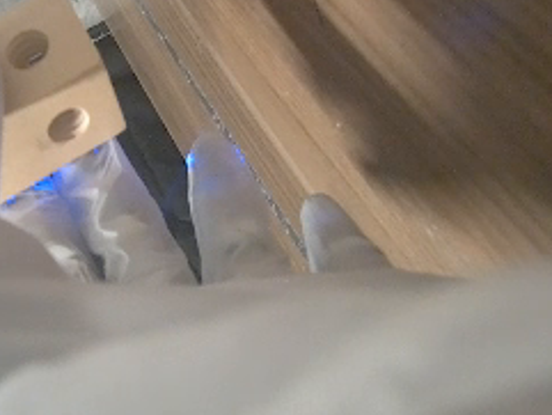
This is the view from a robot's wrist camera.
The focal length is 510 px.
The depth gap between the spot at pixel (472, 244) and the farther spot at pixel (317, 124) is 65 millimeters.
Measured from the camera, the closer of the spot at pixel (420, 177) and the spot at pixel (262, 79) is the spot at pixel (420, 177).
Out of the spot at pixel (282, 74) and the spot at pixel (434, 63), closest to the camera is the spot at pixel (434, 63).
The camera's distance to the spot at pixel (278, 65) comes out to 251 millimeters.
